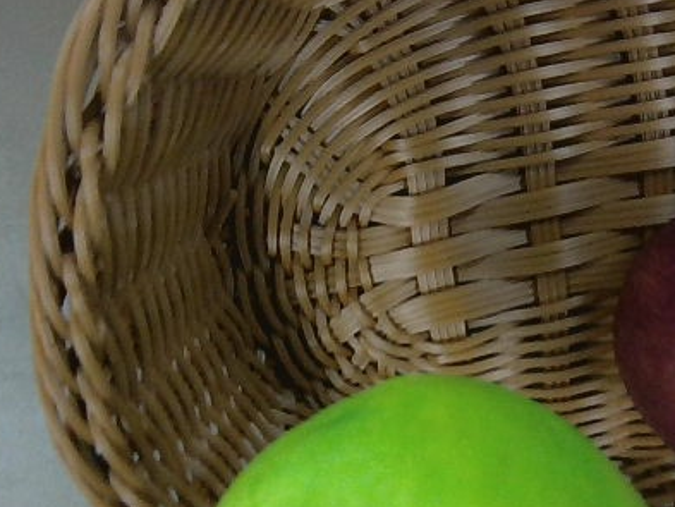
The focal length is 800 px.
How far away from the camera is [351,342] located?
9.51 inches

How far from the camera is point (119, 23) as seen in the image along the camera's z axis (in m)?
0.156

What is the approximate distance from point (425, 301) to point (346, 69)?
71mm

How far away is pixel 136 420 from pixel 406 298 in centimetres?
8.8

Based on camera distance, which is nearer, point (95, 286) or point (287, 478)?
point (287, 478)

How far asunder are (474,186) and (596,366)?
0.227 feet

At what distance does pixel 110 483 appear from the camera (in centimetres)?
18.4

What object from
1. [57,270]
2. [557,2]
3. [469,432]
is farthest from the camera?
[557,2]

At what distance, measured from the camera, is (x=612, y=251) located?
234 mm

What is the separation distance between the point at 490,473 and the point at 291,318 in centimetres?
12.5

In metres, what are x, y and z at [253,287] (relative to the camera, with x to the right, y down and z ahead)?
(-0.025, 0.010, 0.235)

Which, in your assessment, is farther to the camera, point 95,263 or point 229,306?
point 229,306

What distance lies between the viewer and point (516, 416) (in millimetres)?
131

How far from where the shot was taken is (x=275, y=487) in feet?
0.413

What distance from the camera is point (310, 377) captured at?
245mm

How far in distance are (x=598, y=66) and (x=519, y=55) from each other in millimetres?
23

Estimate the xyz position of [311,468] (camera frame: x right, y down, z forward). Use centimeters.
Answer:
(-0.4, 3.4, 12.6)

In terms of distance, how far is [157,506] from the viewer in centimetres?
18.8

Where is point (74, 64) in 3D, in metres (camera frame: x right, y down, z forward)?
(-0.051, -0.037, 0.157)

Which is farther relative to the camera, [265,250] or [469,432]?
[265,250]

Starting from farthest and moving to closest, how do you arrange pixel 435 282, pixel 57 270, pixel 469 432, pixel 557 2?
pixel 435 282 → pixel 557 2 → pixel 57 270 → pixel 469 432

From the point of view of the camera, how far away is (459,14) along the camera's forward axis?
0.708 ft

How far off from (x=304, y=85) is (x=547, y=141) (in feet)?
0.228
